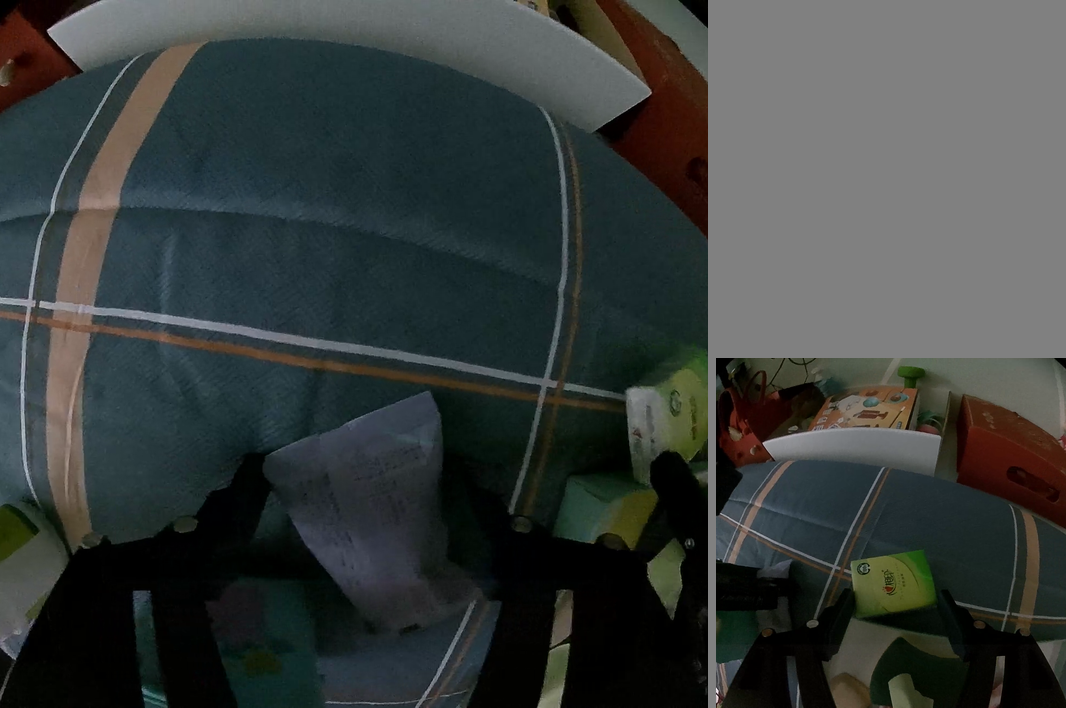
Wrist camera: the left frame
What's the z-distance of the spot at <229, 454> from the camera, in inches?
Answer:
4.2 inches.
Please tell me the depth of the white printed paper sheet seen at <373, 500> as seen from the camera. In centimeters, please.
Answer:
10.5 centimeters.
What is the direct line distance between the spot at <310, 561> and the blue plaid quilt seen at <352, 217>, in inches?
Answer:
5.1 inches.
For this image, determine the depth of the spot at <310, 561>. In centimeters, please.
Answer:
11.3 centimeters.
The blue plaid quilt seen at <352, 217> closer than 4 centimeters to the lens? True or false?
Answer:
False.
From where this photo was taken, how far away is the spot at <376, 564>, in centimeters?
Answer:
10.4 centimeters.
